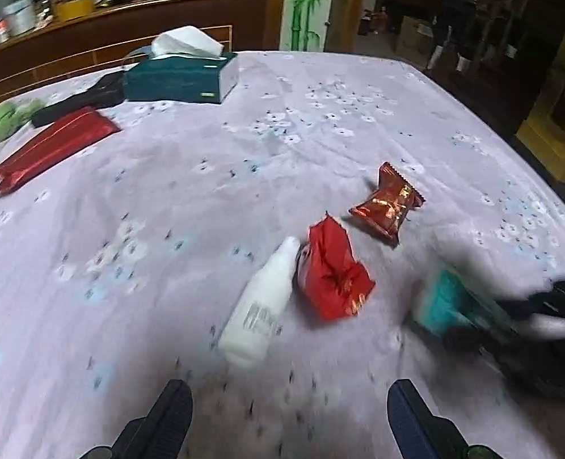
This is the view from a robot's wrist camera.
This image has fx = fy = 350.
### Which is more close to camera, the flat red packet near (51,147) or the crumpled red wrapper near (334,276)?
the crumpled red wrapper

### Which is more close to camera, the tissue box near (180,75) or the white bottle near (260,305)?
the white bottle

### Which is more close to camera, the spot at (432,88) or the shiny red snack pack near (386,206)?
the shiny red snack pack near (386,206)

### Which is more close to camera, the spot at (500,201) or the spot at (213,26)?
the spot at (500,201)

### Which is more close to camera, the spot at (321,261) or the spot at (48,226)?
the spot at (321,261)

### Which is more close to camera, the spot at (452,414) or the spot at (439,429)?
the spot at (439,429)

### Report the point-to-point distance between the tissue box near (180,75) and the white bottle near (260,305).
36.0 cm

